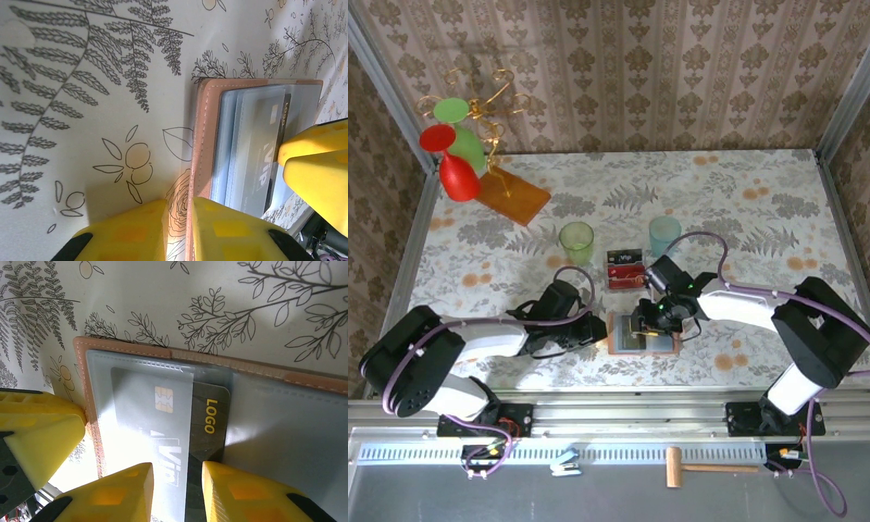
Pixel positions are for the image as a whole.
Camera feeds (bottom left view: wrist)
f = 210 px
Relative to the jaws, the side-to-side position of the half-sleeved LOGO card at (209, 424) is 1.3 centimeters to the right.
